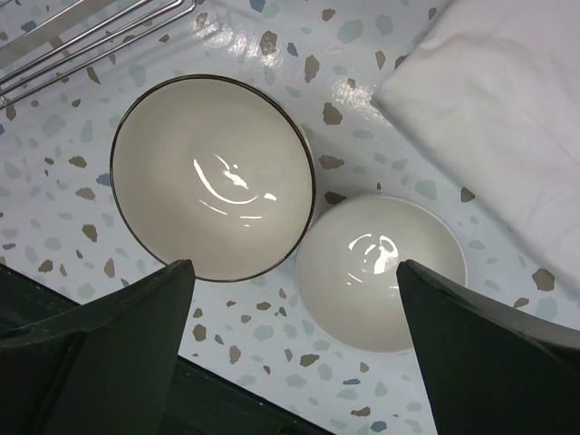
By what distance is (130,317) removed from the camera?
0.09 metres

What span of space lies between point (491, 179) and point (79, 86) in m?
0.36

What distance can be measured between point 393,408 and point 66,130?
408mm

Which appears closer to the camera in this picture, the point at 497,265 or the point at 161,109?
the point at 161,109

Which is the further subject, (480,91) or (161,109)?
(480,91)

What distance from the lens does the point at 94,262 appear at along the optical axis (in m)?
0.36

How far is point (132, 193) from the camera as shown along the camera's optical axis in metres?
0.20

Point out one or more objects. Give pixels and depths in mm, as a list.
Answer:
- white cloth [507, 117]: 251 mm
- white bowl [381, 272]: 312 mm

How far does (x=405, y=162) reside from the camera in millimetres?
292

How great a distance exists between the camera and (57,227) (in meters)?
0.36

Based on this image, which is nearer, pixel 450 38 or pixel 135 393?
pixel 135 393

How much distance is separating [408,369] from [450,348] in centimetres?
25.9

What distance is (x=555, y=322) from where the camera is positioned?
0.978ft

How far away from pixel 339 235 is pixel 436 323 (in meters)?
0.20

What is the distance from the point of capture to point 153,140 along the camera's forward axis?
212 mm

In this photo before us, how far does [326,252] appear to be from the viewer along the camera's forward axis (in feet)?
1.02

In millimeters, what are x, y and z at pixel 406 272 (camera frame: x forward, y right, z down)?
(138, 42, 19)

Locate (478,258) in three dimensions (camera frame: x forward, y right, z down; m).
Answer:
(0.298, 0.152, 0.030)
